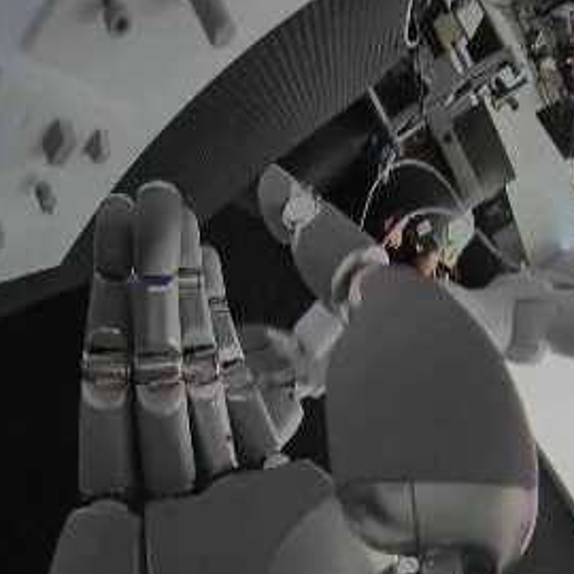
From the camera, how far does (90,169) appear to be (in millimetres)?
213

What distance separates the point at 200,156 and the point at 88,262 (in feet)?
0.73

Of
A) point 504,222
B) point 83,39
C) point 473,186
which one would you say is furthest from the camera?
point 504,222

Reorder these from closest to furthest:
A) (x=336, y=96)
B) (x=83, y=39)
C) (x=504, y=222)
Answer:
(x=83, y=39)
(x=336, y=96)
(x=504, y=222)

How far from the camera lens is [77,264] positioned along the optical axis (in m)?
0.35

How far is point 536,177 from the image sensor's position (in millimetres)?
2397

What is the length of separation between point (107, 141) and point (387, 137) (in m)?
1.05

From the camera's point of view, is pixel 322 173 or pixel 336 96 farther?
pixel 322 173

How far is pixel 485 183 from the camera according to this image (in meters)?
1.02

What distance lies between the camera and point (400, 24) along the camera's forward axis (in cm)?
33.1

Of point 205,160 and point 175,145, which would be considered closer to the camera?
point 175,145

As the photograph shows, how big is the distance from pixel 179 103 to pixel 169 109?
0.01m

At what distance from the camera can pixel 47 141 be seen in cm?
14.1

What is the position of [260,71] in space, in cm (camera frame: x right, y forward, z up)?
(-2.9, 27.6, 18.7)

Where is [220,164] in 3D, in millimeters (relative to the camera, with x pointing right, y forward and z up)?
(-109, 446, 161)

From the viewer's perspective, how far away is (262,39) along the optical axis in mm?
226

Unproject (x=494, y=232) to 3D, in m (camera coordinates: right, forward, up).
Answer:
(2.491, 2.891, 0.539)

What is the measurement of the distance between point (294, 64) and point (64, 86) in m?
0.25

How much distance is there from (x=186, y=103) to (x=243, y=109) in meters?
0.11

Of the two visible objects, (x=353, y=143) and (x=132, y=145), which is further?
(x=353, y=143)

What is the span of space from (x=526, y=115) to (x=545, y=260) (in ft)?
4.67

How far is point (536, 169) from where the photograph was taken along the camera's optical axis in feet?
7.74

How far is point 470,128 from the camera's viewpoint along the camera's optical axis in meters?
1.01
